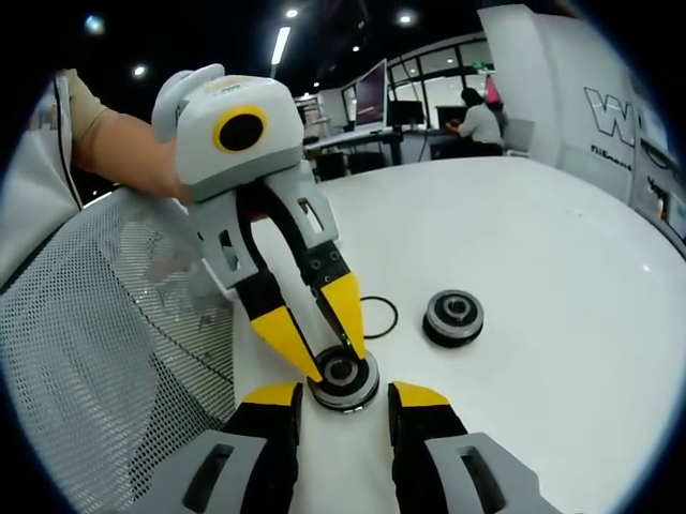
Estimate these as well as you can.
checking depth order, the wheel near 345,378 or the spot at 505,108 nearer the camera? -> Between the wheel near 345,378 and the spot at 505,108, the lens is nearest to the wheel near 345,378.
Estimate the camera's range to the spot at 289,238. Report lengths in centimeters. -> Relative to the camera, the spot at 289,238 sits at a depth of 13.6 cm.
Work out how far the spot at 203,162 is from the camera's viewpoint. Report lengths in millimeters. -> Seen from the camera, the spot at 203,162 lies at a depth of 91 mm.
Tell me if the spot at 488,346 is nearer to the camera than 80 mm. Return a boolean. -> False
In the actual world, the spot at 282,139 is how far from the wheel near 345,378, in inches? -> The 3D distance between the spot at 282,139 and the wheel near 345,378 comes to 5.4 in.
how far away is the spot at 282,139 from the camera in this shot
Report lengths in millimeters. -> The camera sees the spot at 282,139 at a depth of 107 mm.
